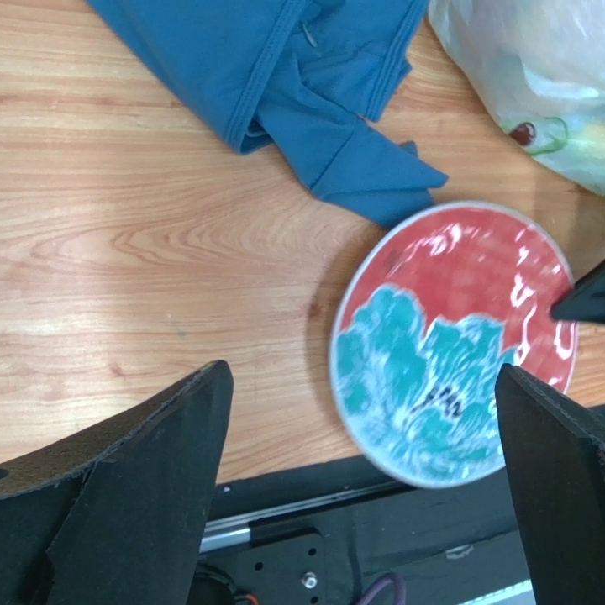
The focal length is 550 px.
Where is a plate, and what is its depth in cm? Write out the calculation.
Location: (460, 280)
Opposite edges: (361, 448), (544, 231)
Apparent size = sqrt((544 - 361)**2 + (448 - 231)**2) = 284 px
Real size ~ 21.7 cm
Distance from the camera = focal length * real size / apparent size = 550 * 21.7 / 284 = 42.0 cm
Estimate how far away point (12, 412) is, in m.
0.32
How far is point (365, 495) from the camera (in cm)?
43.2
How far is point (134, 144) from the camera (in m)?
0.33
